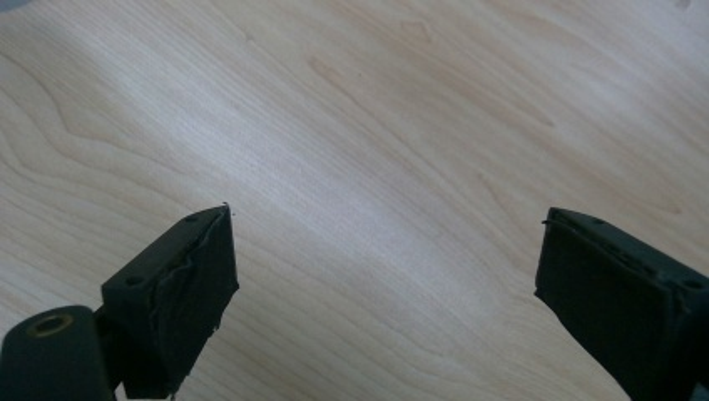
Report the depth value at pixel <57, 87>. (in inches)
7.1 inches
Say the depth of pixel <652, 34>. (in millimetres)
252 millimetres
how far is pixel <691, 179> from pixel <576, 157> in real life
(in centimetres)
8.5 centimetres
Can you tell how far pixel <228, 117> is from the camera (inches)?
7.5 inches
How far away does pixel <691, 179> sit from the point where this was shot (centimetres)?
23.6 centimetres
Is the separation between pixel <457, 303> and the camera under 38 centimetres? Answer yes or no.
yes
